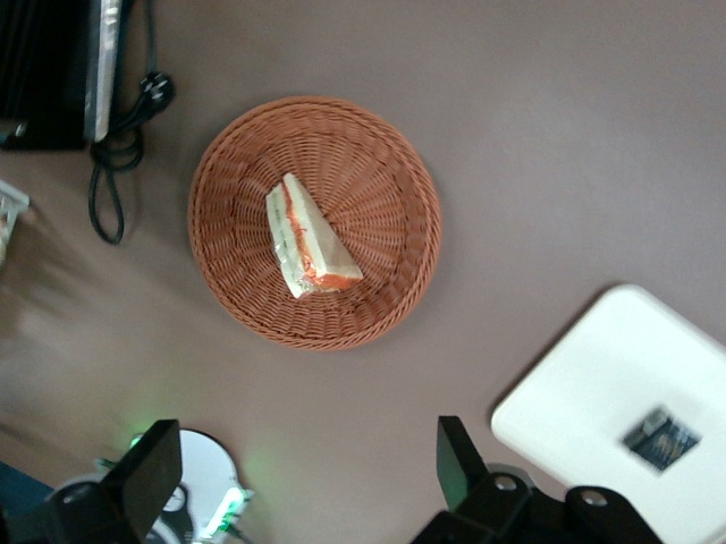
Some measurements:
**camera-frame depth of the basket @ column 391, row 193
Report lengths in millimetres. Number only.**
523

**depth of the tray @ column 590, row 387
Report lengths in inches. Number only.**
22.9

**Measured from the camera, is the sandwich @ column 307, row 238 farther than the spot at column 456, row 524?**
Yes.

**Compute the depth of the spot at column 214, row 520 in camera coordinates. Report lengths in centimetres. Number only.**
64.9

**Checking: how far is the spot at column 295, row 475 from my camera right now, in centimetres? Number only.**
67.8

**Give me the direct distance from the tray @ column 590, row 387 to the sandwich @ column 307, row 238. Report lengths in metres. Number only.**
0.421

